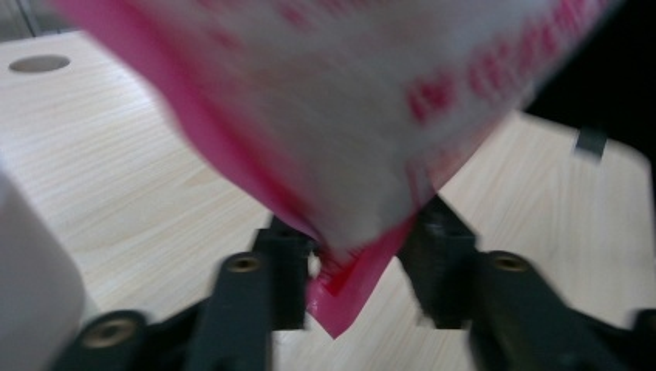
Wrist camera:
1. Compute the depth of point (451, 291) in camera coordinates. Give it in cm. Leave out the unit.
7.9
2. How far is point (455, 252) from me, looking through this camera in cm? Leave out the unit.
7.7
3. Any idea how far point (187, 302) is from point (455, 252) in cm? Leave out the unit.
12.7
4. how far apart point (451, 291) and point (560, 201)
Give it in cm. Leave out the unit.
20.6
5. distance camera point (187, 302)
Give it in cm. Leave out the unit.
15.4
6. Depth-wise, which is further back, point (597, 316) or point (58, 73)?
point (58, 73)
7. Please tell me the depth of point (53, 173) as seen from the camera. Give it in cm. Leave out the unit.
21.2
